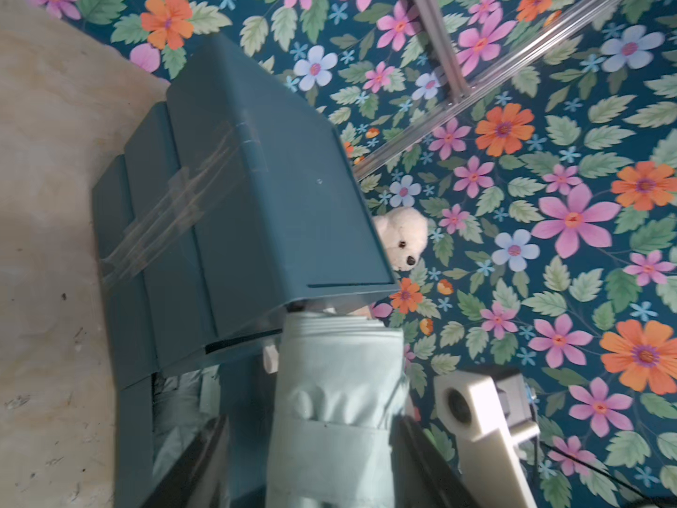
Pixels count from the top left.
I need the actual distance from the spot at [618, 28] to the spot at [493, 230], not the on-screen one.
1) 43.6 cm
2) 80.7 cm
1) 43.6 cm
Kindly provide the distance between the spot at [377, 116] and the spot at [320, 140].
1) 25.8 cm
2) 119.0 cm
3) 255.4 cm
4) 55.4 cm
4) 55.4 cm
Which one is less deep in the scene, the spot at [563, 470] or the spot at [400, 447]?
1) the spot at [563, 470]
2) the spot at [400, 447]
2) the spot at [400, 447]
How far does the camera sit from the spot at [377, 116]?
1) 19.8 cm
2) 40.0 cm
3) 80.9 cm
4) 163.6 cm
3) 80.9 cm
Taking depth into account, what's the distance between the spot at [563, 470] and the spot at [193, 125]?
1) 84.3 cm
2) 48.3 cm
1) 84.3 cm
